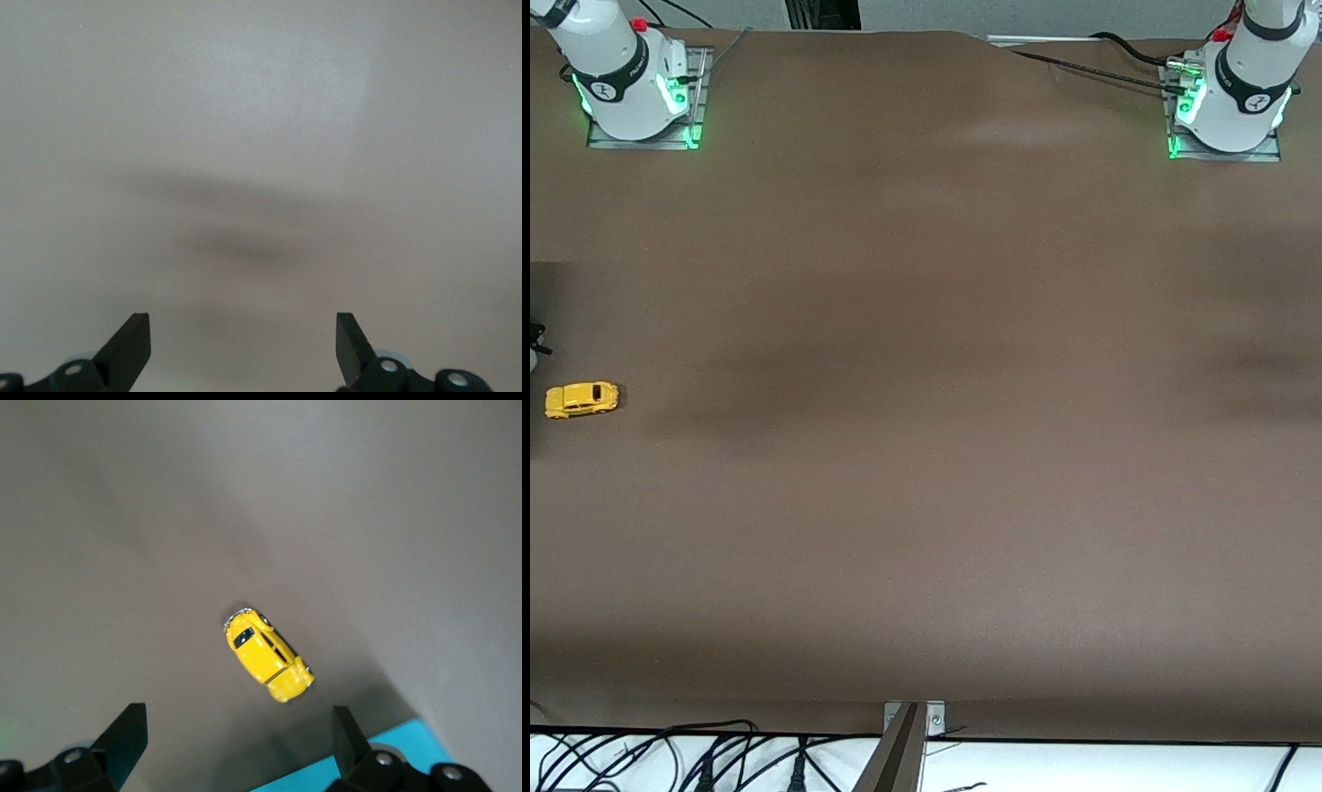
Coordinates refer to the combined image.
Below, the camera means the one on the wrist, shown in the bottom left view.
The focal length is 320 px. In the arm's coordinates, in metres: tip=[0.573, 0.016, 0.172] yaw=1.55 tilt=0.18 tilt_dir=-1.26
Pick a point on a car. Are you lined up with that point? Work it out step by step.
Car: pixel (269, 656)
Where the gripper would land: (279, 623)
Gap right in the picture ≈ -0.007 m
Gap up in the picture ≈ -0.025 m
Picture right, in the arm's axes = (cos(yaw), sin(yaw)) = (cos(1.55), sin(1.55)) = (0.021, 1.000)
Picture up, in the arm's axes = (-sin(yaw), cos(yaw)) = (-1.000, 0.021)
Move = gap right × picture right + gap up × picture up = -0.007 × (0.021, 1.000) + (-0.025) × (-1.000, 0.021) = (0.025, -0.008) m
Goal = tip + move = (0.573, 0.016) + (0.025, -0.008) = (0.598, 0.008) m
Length of the move = √(0.025² + (-0.008)²) = 0.026 m
Lined up (within 0.02 m)? 0.026 ≥ 0.02, so no
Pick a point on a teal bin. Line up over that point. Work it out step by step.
Teal bin: pixel (420, 745)
Where the gripper would land: (279, 623)
Gap right in the picture ≈ 0.149 m
Gap up in the picture ≈ -0.125 m
Picture right, in the arm's axes = (cos(yaw), sin(yaw)) = (cos(1.55), sin(1.55)) = (0.021, 1.000)
Picture up, in the arm's axes = (-sin(yaw), cos(yaw)) = (-1.000, 0.021)
Move = gap right × picture right + gap up × picture up = 0.149 × (0.021, 1.000) + (-0.125) × (-1.000, 0.021) = (0.128, 0.146) m
Goal = tip + move = (0.573, 0.016) + (0.128, 0.146) = (0.701, 0.162) m
Length of the move = √(0.128² + 0.146²) = 0.194 m
Lined up before the move (within 0.02 m)? 0.194 ≥ 0.02, so no
